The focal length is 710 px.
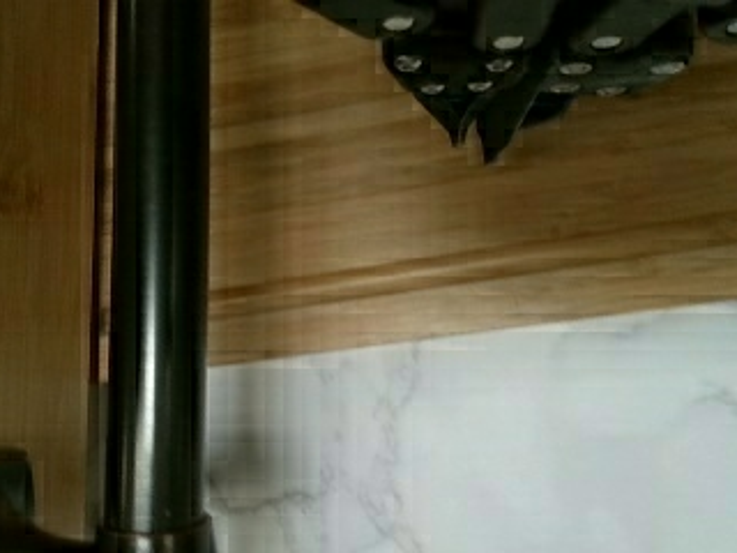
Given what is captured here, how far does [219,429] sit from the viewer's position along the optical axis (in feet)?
0.807

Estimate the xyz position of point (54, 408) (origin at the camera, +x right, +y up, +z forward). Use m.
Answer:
(-0.092, -0.039, 0.206)

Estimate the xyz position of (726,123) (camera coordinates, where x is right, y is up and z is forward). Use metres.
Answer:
(0.104, 0.044, 0.210)

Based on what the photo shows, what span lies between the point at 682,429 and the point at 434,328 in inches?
3.19

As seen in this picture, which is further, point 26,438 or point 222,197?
point 222,197

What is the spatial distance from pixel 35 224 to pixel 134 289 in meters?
0.062

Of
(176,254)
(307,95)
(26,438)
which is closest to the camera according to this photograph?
(176,254)

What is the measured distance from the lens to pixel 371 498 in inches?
9.34

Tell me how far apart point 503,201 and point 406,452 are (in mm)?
88

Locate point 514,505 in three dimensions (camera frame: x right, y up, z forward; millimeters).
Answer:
(46, -73, 230)

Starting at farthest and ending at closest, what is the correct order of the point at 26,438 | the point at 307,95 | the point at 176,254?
the point at 307,95, the point at 26,438, the point at 176,254

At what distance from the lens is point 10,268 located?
0.615 feet

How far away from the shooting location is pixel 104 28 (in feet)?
0.779

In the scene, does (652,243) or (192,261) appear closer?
(192,261)

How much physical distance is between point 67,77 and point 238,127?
5.4 centimetres

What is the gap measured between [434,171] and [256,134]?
59 millimetres

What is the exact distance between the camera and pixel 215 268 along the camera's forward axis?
23.3 centimetres

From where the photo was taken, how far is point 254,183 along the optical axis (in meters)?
0.232

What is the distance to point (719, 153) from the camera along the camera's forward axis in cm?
21.1

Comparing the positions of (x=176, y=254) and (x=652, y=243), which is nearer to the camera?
(x=176, y=254)

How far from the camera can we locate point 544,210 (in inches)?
8.57

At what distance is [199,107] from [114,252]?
3.9 centimetres

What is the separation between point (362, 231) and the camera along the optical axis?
226 mm
